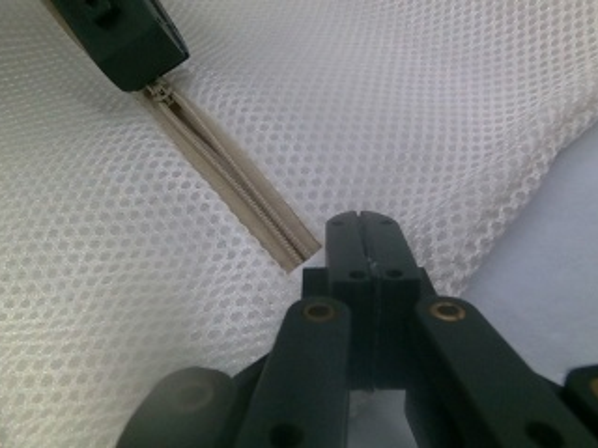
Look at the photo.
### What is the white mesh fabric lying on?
The mesh fabric is lying on a smooth, pale bluish-grey surface.

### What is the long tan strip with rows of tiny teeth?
It is a zipper.

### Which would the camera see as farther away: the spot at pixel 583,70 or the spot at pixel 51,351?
the spot at pixel 583,70

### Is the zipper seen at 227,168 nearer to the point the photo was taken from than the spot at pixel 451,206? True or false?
false

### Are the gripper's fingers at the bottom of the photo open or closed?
The gripper is closed, with its two fingertips pressed together.

